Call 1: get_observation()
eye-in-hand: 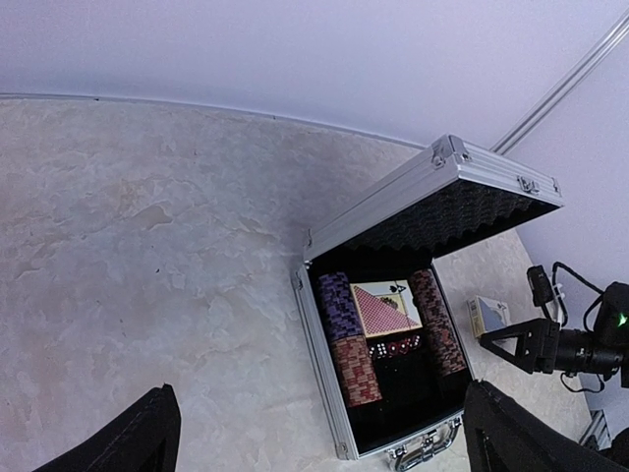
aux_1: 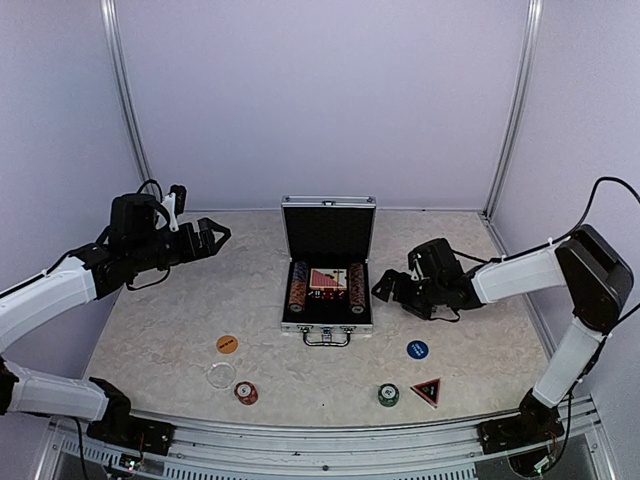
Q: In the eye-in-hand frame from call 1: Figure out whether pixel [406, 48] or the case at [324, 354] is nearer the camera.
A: Checking the case at [324, 354] against pixel [406, 48], the one with less depth is the case at [324, 354].
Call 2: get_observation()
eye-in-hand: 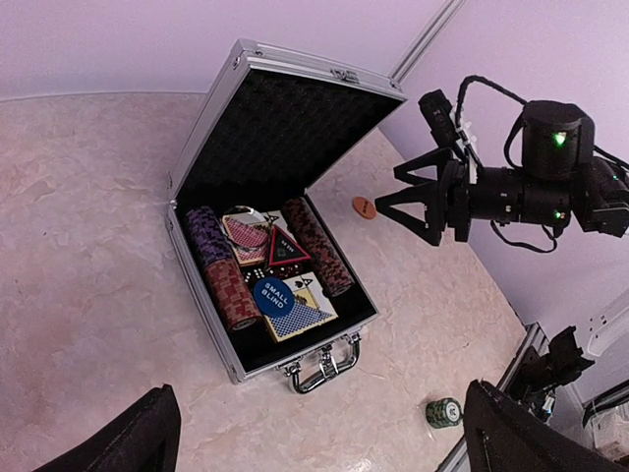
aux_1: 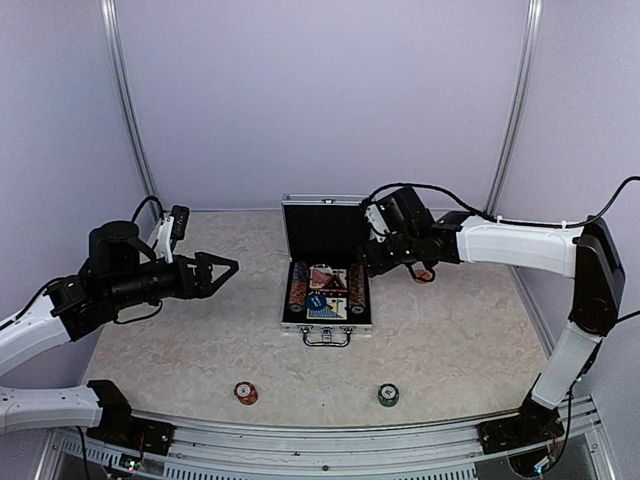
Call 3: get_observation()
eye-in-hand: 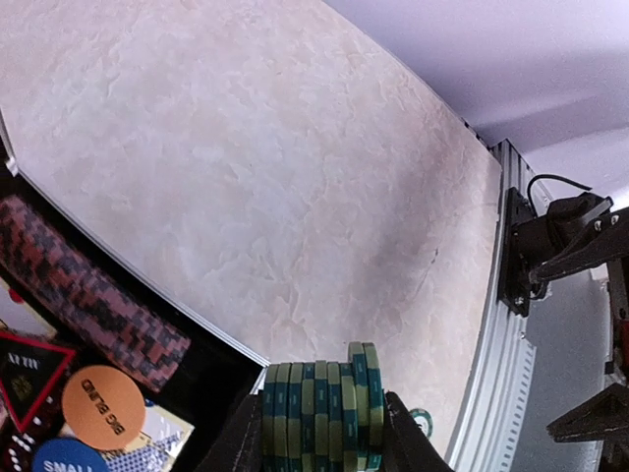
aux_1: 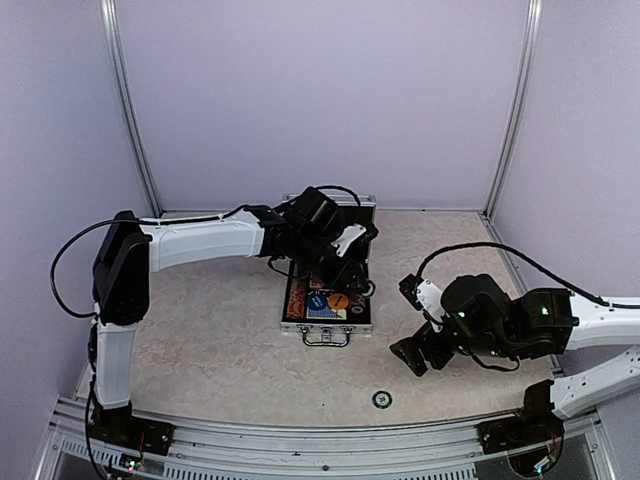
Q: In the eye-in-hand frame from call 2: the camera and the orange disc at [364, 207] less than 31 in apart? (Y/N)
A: Y
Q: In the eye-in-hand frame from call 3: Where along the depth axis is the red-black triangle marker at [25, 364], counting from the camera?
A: Measured from the camera, the red-black triangle marker at [25, 364] is 5.0 in away.
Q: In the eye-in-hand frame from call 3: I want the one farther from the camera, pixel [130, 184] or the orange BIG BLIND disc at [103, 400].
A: Between pixel [130, 184] and the orange BIG BLIND disc at [103, 400], the more distant from the lens is pixel [130, 184].
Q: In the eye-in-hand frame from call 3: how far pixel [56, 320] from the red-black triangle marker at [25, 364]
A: The 3D distance between pixel [56, 320] and the red-black triangle marker at [25, 364] comes to 1.3 in.
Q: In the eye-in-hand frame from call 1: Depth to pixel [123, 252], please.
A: Looking through the camera, pixel [123, 252] is about 12.1 in away.
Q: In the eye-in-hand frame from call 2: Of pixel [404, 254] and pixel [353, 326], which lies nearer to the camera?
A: Depth-wise, of pixel [404, 254] and pixel [353, 326], the nearer is pixel [353, 326].
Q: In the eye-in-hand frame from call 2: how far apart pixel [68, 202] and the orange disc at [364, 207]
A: From pixel [68, 202] to the orange disc at [364, 207] it is 18.4 in.
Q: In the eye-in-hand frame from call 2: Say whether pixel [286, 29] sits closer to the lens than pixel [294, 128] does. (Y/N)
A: N
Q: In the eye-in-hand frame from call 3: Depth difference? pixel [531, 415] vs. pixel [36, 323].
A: The difference in camera distance, pixel [531, 415] minus pixel [36, 323], is 8.6 in.
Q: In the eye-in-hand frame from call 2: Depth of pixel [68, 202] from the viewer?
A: From the lens, pixel [68, 202] is about 12.9 in away.
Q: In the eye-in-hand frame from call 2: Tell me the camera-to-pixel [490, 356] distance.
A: The camera sees pixel [490, 356] at a depth of 21.7 in.
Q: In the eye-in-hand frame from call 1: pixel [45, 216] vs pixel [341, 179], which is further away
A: Looking at pixel [45, 216] and pixel [341, 179], the one further back is pixel [341, 179].
